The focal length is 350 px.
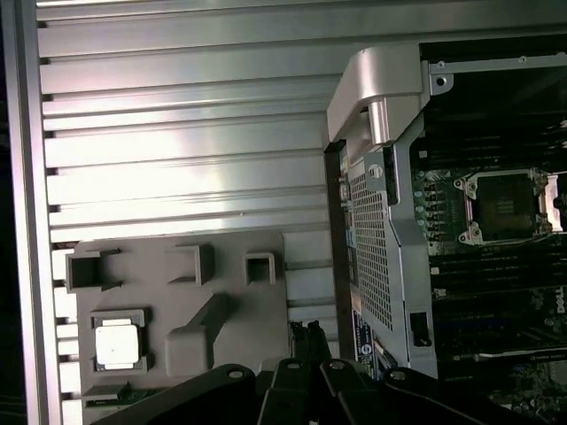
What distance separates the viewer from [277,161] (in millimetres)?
373

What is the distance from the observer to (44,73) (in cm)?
37.3

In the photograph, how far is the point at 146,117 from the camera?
1.225ft

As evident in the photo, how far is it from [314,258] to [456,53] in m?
0.227

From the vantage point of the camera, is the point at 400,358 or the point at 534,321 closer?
the point at 400,358

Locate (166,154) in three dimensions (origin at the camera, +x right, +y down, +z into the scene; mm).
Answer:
(-123, -69, 373)

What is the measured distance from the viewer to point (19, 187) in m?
0.369

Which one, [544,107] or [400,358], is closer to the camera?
[400,358]

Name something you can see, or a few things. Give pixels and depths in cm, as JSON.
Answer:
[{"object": "grey fixture plate", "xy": [230, 266], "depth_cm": 36.6}, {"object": "cpu", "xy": [117, 343], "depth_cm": 34.8}]

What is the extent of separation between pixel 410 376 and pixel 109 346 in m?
0.331

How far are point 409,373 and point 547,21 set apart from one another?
45.4 cm

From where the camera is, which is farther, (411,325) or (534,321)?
(534,321)

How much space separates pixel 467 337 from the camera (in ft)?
1.035

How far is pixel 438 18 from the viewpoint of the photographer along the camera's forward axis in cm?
37.5

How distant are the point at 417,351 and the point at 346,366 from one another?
109 mm

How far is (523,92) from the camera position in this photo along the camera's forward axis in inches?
10.84

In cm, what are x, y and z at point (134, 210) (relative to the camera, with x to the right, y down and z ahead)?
(-15.7, -0.9, 37.2)

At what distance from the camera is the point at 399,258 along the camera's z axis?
0.668 feet
